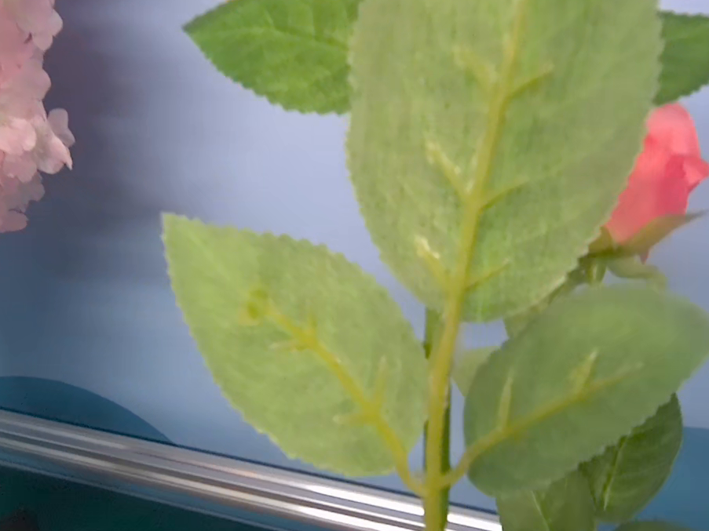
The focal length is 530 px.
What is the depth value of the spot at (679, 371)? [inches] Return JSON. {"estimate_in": 2.9}
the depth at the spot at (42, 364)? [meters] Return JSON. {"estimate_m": 0.670}
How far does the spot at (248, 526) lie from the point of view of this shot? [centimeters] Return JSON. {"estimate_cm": 60.5}
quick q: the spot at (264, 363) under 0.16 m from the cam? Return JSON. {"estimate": true}
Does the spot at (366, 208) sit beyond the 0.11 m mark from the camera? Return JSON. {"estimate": false}
